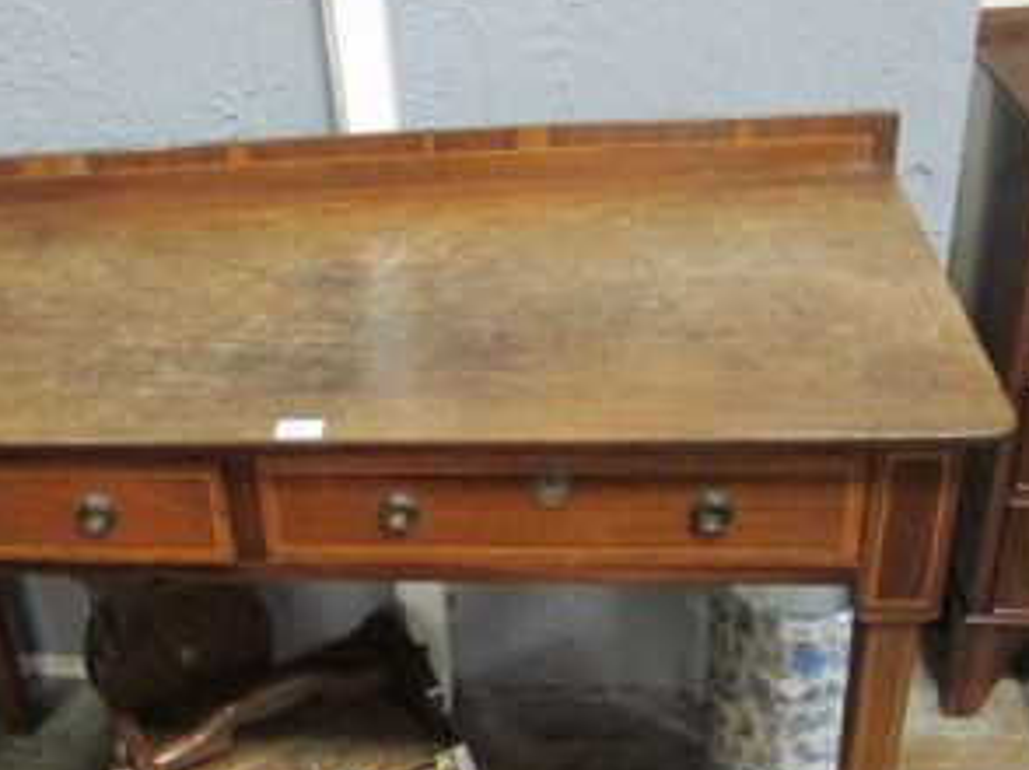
| distance from the drawer front located at column 565, row 512 to the table top located at column 369, row 306 | 1.0 feet |
| camera range to the blue and white ceramic vase located at column 775, row 733 | 7.6 feet |
| viewer distance to the drawer front located at column 565, row 512 | 6.3 feet |
| point column 673, row 187 z distance from camera | 7.2 feet |
